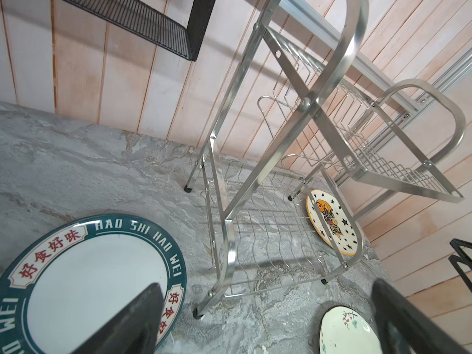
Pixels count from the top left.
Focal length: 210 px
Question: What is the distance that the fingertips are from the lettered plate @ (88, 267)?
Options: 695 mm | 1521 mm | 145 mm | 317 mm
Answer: 317 mm

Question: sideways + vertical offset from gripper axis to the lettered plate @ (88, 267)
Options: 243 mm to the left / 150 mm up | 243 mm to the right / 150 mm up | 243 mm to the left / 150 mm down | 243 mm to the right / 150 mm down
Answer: 243 mm to the left / 150 mm down

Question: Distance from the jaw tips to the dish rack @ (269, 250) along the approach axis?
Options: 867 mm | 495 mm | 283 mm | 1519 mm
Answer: 283 mm

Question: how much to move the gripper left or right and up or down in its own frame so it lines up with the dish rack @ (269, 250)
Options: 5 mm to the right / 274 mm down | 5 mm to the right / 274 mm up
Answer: 5 mm to the right / 274 mm down

